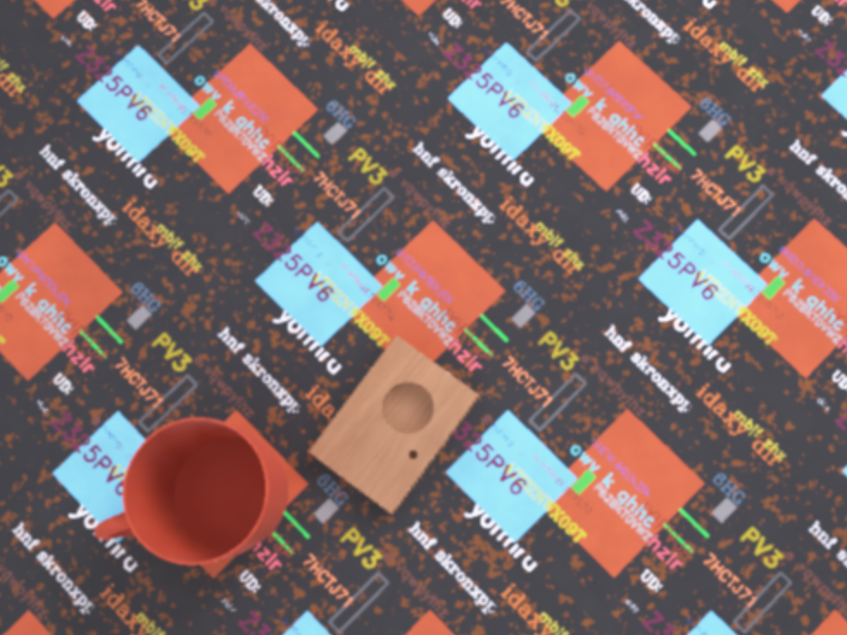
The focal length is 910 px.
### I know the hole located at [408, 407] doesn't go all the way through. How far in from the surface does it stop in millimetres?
9

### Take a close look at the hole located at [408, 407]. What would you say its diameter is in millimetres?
34

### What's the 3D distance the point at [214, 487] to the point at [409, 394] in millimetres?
141

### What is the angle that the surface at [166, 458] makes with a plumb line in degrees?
5

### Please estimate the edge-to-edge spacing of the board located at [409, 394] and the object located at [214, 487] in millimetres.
19

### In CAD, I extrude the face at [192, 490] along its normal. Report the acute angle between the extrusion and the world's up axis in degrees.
0

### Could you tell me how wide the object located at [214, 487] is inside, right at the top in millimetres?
82

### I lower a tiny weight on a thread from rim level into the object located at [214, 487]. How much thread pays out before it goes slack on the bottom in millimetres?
68

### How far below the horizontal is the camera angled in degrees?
77

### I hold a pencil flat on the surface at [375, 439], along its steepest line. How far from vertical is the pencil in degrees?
90

